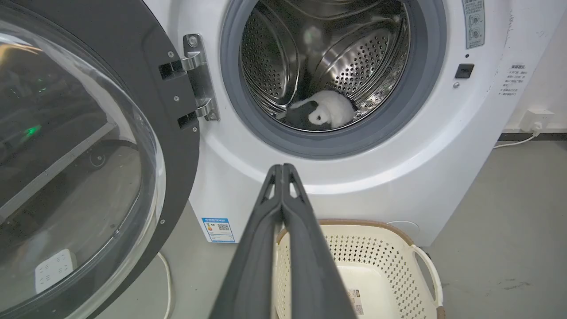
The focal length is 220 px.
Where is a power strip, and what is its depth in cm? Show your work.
Pixel: (58, 266)
Opposite edges: (46, 259), (59, 280)
Apparent size = sqrt((59 - 46)**2 + (280 - 259)**2) = 25 px
Real size ~ 3.2 cm
Depth = focal length * real size / apparent size = 220 * 3.2 / 25 = 28.2 cm
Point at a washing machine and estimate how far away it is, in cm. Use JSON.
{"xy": [152, 85], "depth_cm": 28.1}
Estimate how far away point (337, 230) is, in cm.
52.5
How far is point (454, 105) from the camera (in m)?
0.363
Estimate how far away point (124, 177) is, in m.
0.292
